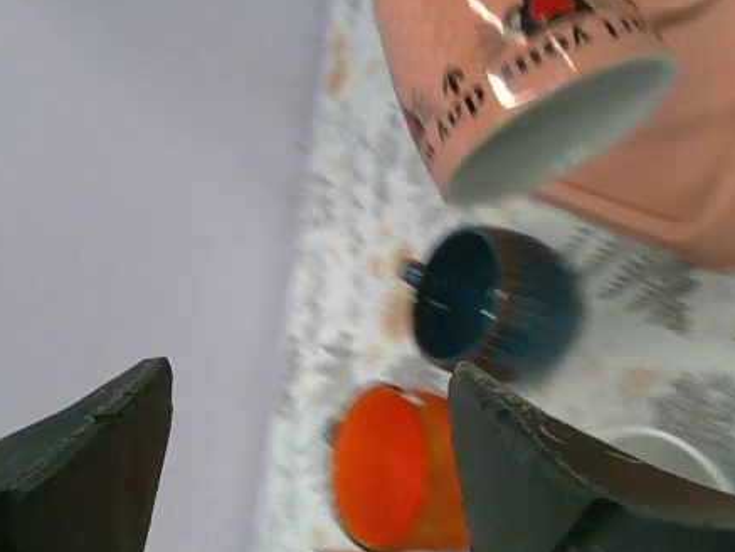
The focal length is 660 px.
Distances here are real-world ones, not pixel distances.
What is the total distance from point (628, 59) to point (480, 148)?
0.040m

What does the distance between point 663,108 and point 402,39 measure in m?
0.195

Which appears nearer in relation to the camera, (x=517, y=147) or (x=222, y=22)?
(x=517, y=147)

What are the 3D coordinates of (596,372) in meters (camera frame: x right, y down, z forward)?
(0.118, 0.050, 0.347)

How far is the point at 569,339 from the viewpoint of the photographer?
0.354 meters

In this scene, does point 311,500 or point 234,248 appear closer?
point 311,500

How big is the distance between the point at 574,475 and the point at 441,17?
131mm

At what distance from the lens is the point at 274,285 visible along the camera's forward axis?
0.659 m

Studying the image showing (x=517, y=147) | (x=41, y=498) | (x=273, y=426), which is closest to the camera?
(x=41, y=498)

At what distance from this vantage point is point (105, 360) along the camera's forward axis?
21.89 inches

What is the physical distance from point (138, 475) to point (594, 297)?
0.954 ft

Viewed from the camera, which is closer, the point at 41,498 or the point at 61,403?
the point at 41,498

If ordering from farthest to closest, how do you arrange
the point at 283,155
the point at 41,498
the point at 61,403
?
1. the point at 283,155
2. the point at 61,403
3. the point at 41,498

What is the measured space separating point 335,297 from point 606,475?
49.8 cm

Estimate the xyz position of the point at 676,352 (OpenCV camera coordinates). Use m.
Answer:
(0.143, 0.036, 0.314)

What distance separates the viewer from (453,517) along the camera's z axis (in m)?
0.316

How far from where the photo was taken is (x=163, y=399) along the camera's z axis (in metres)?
0.141

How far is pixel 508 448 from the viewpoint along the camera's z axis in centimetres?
10.6

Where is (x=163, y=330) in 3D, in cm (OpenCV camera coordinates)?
(-18.7, 5.0, 58.9)

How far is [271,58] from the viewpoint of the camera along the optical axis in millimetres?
685

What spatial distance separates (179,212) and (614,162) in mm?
402

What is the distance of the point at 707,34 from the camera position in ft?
1.051

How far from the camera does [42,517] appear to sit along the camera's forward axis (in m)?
0.077
